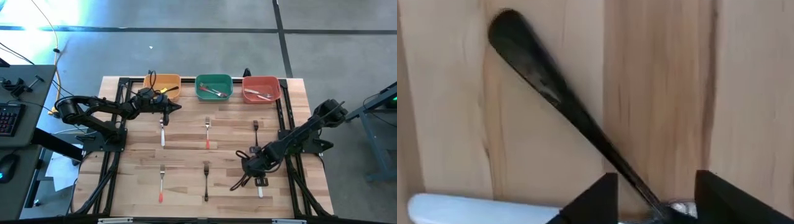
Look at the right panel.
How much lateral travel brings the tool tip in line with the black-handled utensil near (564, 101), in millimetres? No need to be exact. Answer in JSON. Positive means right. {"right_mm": -36}
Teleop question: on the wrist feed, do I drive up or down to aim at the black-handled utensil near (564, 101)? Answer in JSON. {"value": "up"}
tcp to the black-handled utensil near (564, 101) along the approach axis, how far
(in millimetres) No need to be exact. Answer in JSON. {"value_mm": 26}
